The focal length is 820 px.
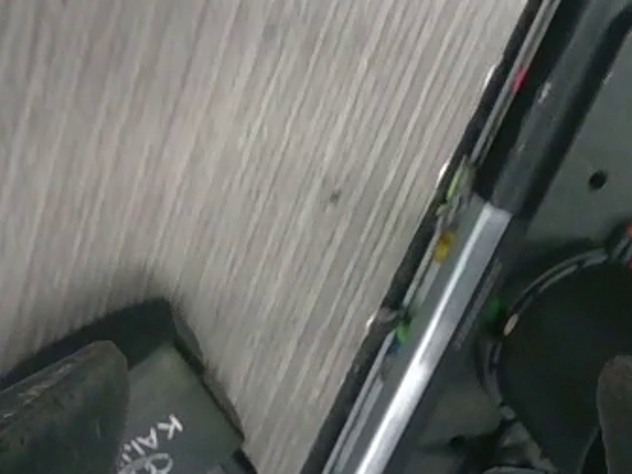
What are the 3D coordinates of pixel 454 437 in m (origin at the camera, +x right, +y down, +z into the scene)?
(0.048, 0.069, 0.274)

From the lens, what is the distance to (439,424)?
0.886ft

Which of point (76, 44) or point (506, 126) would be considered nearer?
point (76, 44)

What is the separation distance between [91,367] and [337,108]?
11.0cm

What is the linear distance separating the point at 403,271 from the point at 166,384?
82mm

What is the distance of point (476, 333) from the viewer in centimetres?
25.7

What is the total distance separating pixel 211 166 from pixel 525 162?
0.303 feet

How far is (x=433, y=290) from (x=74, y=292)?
0.109 meters

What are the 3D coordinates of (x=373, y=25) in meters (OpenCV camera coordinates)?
(0.015, -0.054, 0.209)

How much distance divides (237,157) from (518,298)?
0.095 m

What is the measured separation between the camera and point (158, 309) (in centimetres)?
22.4

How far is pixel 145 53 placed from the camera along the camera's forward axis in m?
0.198

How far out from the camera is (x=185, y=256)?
0.742ft

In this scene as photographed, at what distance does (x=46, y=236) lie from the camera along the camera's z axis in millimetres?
213

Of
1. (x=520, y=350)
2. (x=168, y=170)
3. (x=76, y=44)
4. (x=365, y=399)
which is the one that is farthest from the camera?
(x=365, y=399)

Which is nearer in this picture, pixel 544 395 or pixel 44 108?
pixel 44 108

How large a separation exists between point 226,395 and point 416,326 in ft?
0.215

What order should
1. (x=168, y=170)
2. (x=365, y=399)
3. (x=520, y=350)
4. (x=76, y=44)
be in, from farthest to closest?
(x=365, y=399)
(x=520, y=350)
(x=168, y=170)
(x=76, y=44)

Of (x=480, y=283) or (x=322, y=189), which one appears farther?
(x=480, y=283)

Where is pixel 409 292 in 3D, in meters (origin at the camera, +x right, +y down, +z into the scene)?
(0.031, 0.018, 0.265)

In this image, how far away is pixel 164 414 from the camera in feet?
0.715

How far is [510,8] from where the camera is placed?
217 millimetres

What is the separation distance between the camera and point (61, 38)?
192 millimetres
